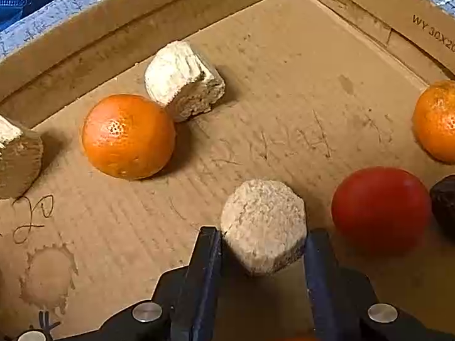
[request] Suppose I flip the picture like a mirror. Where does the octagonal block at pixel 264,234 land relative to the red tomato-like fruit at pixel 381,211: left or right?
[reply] right
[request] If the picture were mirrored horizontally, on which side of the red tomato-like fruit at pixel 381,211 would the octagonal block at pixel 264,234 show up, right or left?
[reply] right
